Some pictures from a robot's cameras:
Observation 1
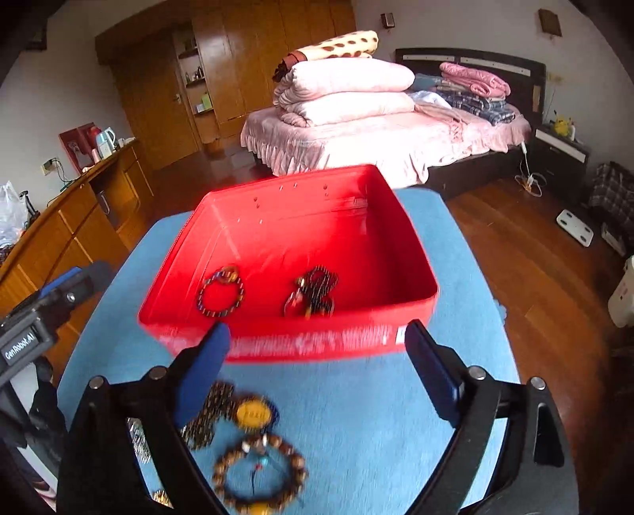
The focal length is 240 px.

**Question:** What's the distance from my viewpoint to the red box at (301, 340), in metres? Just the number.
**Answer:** 0.168

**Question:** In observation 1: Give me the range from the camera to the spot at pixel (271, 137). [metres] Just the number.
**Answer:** 1.270

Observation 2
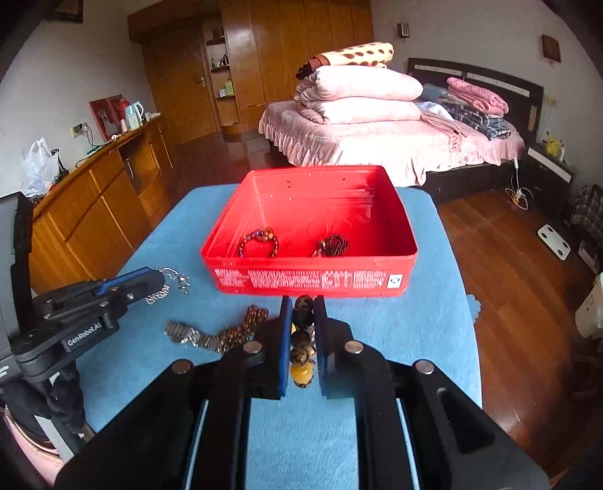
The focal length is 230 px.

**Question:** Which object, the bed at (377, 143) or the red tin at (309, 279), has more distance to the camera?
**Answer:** bed

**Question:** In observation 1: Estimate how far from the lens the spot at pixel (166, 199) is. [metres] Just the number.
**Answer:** 2.058

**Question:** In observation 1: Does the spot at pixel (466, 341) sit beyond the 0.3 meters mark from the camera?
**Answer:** No

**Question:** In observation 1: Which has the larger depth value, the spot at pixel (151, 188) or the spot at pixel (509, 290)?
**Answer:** spot at pixel (151, 188)

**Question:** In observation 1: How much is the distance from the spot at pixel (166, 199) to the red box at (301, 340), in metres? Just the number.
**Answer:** 2.514

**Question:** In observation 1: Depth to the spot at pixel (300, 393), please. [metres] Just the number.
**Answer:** 0.176

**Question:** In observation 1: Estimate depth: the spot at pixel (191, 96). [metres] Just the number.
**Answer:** 2.440

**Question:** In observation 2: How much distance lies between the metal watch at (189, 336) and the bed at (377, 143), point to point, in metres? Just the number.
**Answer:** 0.987

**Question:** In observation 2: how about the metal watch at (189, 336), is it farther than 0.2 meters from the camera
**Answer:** Yes

